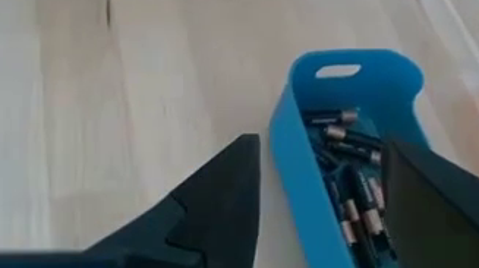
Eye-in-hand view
What forward advance puts the fingertips level with the blue tray at x=380, y=90? (in centimeters) A rough figure will do.
Around 21 centimetres forward.
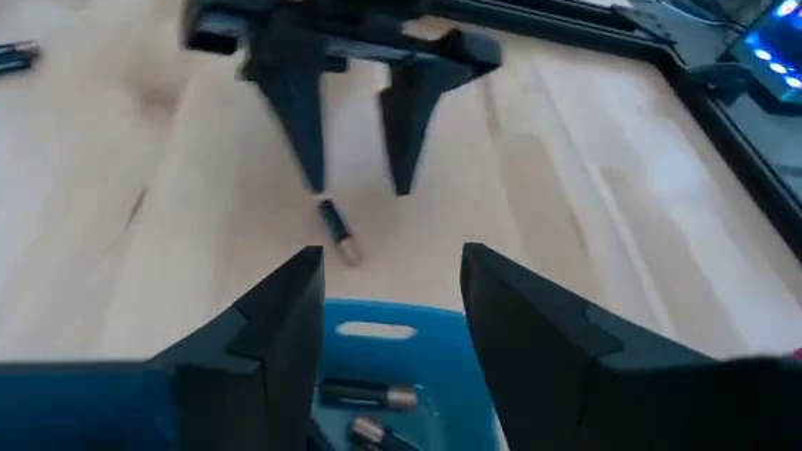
What forward advance puts the fingertips level with the blue tray at x=425, y=358? (in centimeters) A rough figure will do.
Around 7 centimetres forward.
